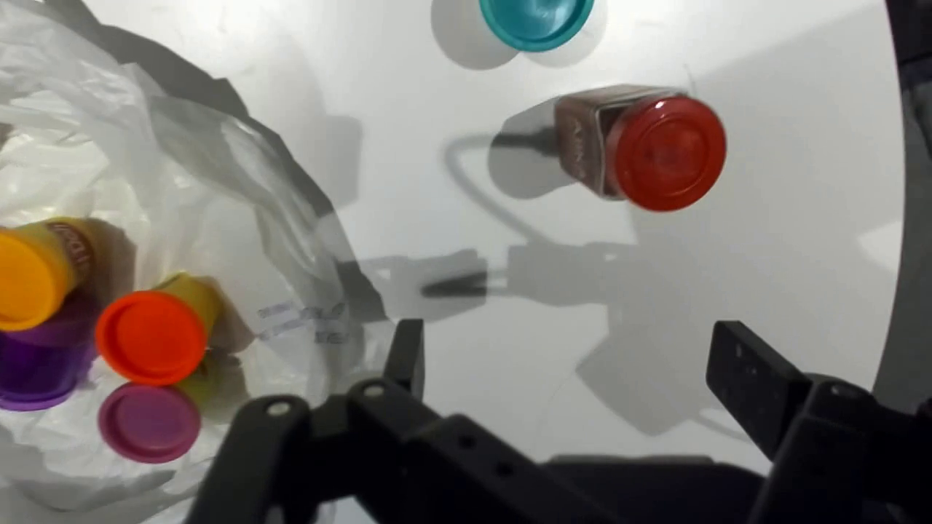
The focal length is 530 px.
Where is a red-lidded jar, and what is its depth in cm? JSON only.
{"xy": [666, 152], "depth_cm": 20.0}
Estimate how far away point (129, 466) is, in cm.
35.2
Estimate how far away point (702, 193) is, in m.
0.21
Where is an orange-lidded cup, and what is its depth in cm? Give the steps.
Pixel: (151, 336)
Edges: (146, 290), (183, 381)
Size in the image = √((183 - 146)² + (381 - 290)²) = 98 px
Actual size ≈ 5.0 cm
Distance = focal length × actual size / size in the image = 530 × 5.0 / 98 = 27.0 cm
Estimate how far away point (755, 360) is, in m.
0.14
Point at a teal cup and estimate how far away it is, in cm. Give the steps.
Pixel: (537, 22)
Edges: (488, 26), (582, 26)
Size in the image = 582 - 488 = 94 px
Actual size ≈ 4.1 cm
Distance = focal length × actual size / size in the image = 530 × 4.1 / 94 = 23.1 cm
